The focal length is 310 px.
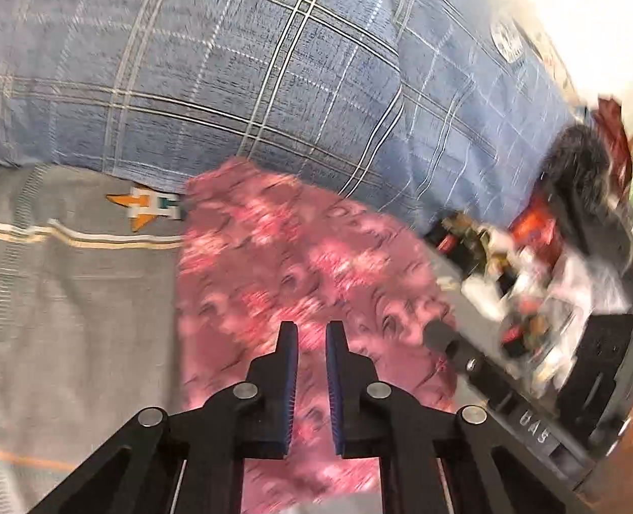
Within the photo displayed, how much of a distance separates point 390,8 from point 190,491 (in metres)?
0.415

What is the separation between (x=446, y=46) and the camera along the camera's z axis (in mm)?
327

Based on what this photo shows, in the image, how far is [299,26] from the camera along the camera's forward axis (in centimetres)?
25.9

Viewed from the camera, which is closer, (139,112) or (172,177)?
(139,112)

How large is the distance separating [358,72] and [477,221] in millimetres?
445

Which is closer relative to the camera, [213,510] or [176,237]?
[213,510]

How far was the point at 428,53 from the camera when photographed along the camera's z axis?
32.6 cm

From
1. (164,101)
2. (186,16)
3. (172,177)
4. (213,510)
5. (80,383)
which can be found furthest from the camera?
(172,177)

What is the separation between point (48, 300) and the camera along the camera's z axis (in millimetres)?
170

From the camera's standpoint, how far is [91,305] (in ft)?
0.646

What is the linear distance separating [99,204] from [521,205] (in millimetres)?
848

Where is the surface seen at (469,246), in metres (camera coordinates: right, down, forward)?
(0.285, -0.019, 0.530)

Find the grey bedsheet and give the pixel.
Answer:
[48,303]

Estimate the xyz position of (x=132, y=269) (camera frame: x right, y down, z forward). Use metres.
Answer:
(-0.163, 0.012, 0.242)

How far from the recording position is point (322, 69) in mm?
300

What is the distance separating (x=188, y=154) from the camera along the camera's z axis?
31.4cm

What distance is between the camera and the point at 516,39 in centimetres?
36.1

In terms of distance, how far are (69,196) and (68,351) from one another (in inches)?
6.76
